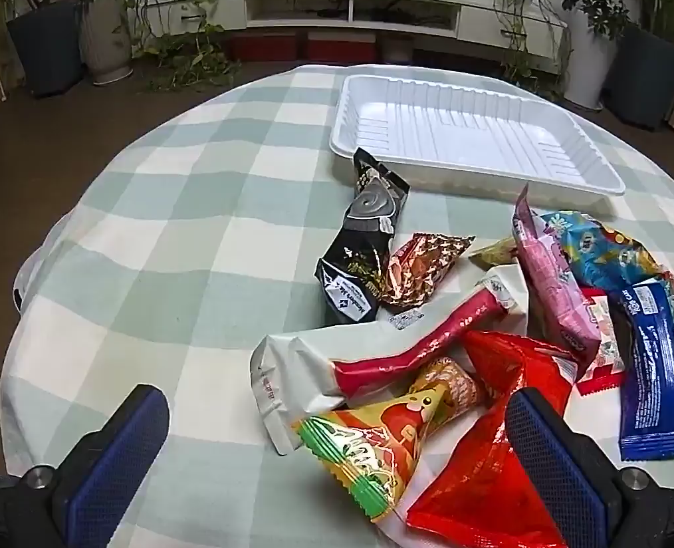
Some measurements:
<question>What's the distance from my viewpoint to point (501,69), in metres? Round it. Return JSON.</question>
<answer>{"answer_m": 1.72}</answer>
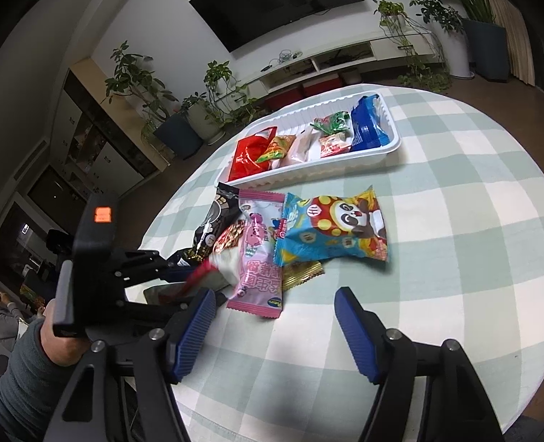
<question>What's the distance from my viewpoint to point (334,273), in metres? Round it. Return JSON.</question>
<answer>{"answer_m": 0.17}</answer>
